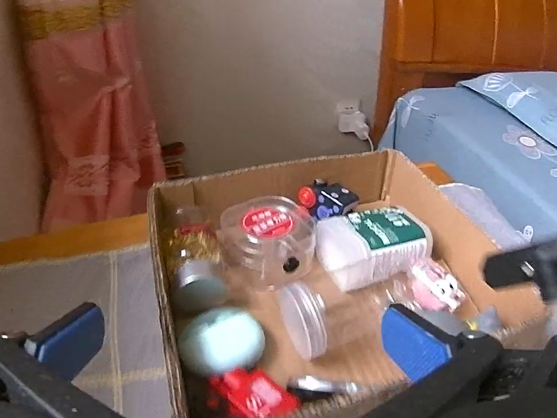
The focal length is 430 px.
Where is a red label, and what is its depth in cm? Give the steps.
Pixel: (262, 223)
Opposite edges: (242, 223), (293, 223)
Apparent span = 293 - 242 = 51 px
True span ≈ 4.3 cm
Distance from the camera = focal length · true span / apparent span = 430 · 4.3 / 51 = 36.3 cm
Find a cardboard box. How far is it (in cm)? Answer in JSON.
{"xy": [383, 176], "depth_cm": 44.0}
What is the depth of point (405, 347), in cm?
11.4
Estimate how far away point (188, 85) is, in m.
1.140
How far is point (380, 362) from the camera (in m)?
0.280
